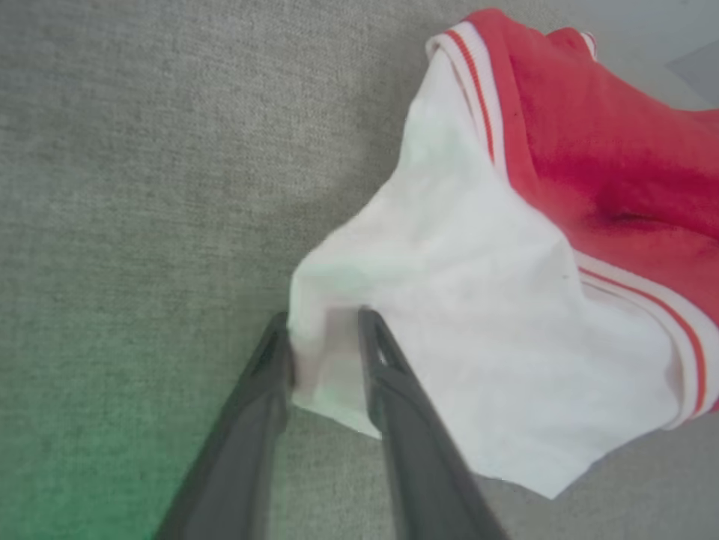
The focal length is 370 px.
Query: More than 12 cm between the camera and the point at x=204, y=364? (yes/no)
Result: No
